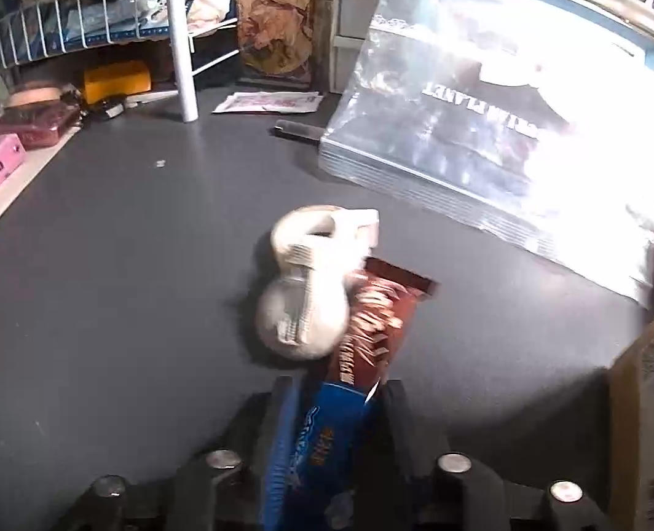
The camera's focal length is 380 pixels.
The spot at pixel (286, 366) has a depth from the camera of 137 millimetres.
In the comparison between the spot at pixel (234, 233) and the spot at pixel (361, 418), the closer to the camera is the spot at pixel (361, 418).
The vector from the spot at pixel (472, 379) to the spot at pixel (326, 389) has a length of 60 millimetres.
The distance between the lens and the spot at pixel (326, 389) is 115 millimetres.
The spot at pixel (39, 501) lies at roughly 89 millimetres from the camera.
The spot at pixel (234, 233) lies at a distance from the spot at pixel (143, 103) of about 230 millimetres.
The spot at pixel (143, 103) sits 311 millimetres from the camera.
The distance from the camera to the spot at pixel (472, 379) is 134 millimetres.
